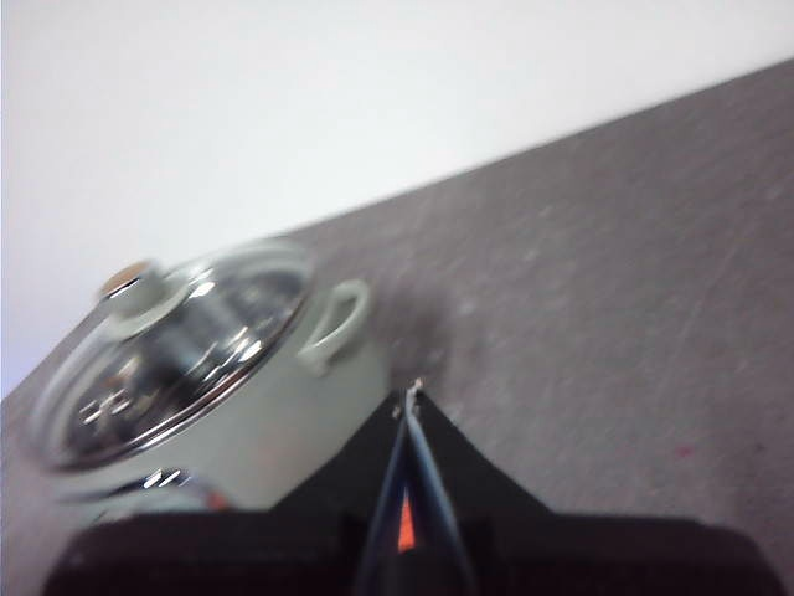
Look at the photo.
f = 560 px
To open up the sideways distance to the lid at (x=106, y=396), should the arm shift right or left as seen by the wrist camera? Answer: Right
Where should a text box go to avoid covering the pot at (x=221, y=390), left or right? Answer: Right
